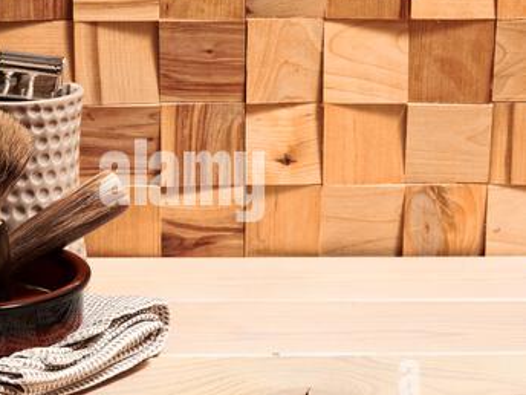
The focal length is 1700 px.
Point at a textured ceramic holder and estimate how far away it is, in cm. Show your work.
Position in the image: (46, 153)
Opposite edges: (45, 100), (69, 247)
Span in the image = √((69 - 45)² + (247 - 100)²) = 149 px
Real span ≈ 9.0 cm
Distance = focal length × real span / span in the image = 1700 × 9.0 / 149 = 102.7 cm
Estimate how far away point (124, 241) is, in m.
1.133
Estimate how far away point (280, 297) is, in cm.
105.3
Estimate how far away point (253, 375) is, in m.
0.936
